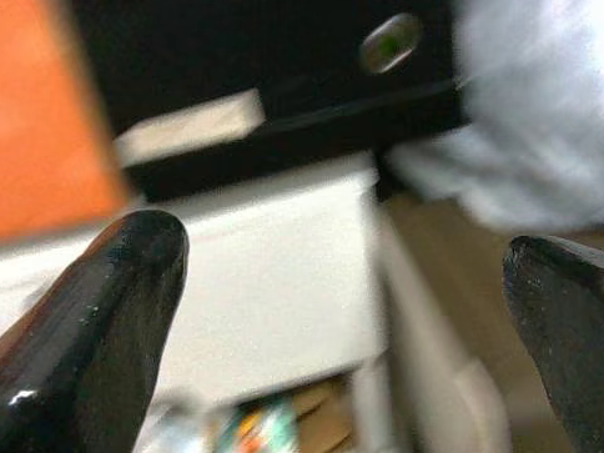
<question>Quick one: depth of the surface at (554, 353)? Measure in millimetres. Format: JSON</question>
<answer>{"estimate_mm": 84}</answer>
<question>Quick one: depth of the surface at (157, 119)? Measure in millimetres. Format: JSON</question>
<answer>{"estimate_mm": 281}</answer>
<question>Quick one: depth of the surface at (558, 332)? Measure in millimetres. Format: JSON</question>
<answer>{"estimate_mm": 82}</answer>
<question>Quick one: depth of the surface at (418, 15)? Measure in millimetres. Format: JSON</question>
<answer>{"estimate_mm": 279}</answer>
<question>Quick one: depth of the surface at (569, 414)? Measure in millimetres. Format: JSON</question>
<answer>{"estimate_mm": 80}</answer>
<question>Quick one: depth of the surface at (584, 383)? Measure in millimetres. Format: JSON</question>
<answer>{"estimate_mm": 75}</answer>
